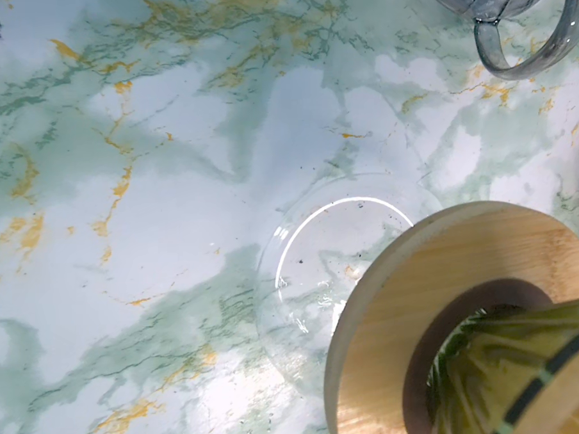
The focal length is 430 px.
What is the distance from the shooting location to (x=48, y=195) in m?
0.21

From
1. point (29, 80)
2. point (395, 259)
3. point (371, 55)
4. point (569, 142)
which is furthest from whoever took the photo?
point (569, 142)

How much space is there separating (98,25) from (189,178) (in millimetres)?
65

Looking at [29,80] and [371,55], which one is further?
[371,55]

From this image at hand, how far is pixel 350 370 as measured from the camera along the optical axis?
0.11 meters

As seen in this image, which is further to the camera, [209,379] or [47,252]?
[209,379]

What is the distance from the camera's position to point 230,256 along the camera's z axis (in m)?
0.23

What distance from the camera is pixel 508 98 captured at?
240 millimetres

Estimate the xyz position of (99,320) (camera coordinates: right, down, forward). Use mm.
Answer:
(-82, 44, 220)

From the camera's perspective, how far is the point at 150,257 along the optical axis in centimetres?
21.8

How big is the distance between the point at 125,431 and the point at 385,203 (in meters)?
0.17

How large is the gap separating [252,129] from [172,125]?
34 mm

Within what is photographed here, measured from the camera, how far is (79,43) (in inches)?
7.79

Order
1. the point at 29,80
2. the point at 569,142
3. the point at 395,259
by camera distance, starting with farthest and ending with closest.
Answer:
the point at 569,142
the point at 29,80
the point at 395,259

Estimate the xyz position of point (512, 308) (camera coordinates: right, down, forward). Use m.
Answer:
(0.068, 0.026, 0.120)

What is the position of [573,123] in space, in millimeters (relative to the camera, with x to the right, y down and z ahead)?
(188, -59, 252)

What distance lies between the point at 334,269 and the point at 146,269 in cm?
9.2

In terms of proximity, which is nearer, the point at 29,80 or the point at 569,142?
the point at 29,80

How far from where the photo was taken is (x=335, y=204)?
0.23 m

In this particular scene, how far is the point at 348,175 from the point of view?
22.9 centimetres

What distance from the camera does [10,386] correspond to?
0.22m

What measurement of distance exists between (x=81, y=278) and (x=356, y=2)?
17.4cm

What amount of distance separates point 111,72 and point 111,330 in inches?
4.23
